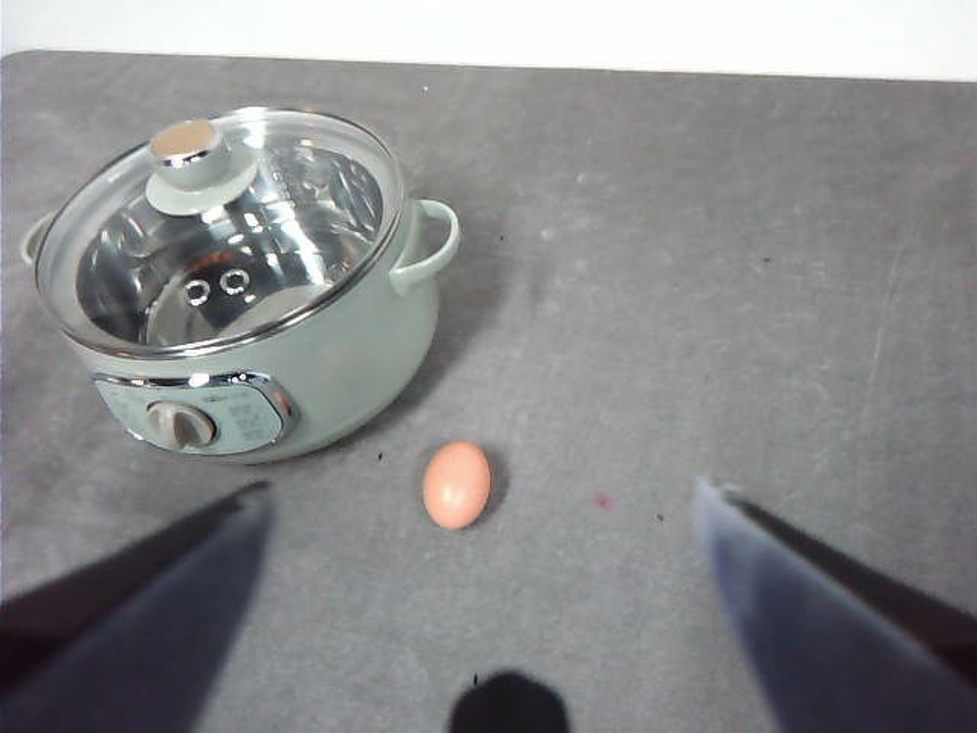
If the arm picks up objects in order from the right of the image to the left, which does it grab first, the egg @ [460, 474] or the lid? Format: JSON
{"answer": "the egg"}
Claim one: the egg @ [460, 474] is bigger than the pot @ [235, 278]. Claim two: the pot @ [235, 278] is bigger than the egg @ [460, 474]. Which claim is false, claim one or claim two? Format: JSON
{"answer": "claim one"}
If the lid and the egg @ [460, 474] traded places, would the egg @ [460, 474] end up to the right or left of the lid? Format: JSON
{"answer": "left"}
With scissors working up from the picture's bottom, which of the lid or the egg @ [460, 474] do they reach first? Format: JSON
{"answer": "the egg"}
